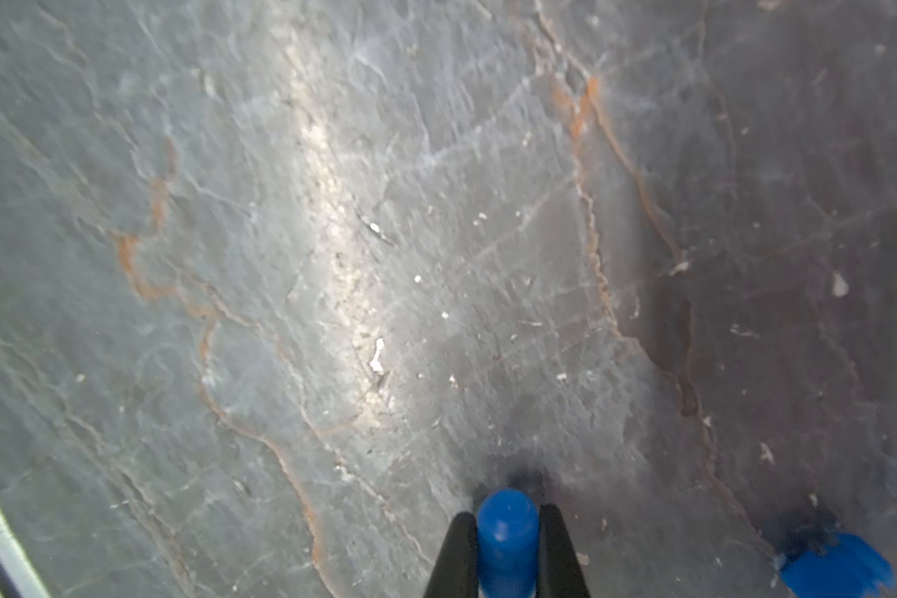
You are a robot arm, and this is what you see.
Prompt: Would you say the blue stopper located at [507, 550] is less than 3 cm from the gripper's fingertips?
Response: Yes.

